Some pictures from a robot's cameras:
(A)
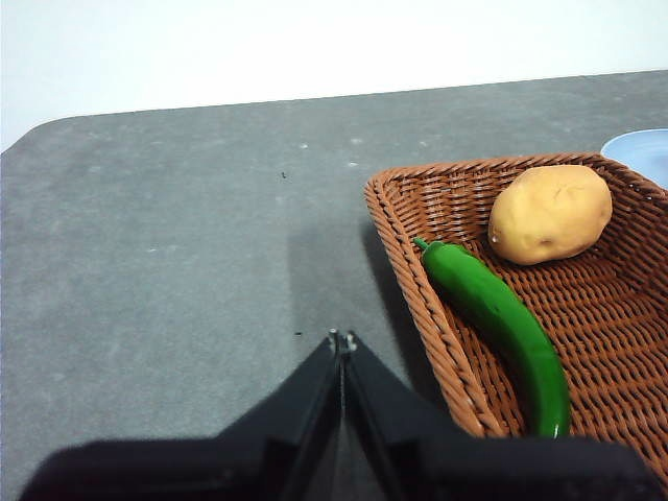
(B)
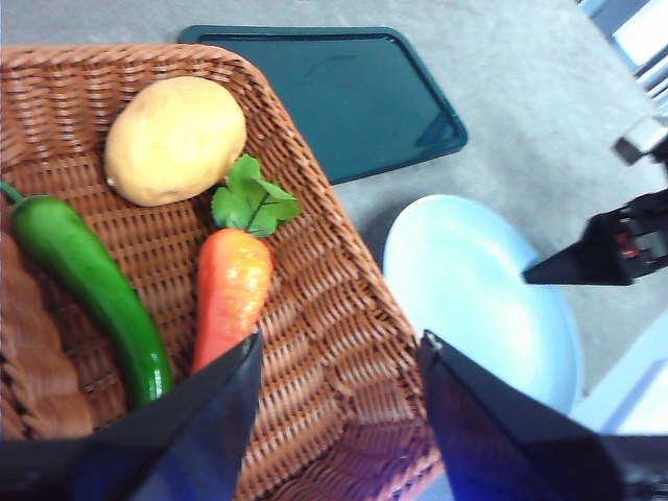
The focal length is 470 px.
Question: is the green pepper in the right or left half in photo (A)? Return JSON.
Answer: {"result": "right"}

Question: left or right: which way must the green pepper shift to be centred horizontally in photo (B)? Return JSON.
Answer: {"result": "right"}

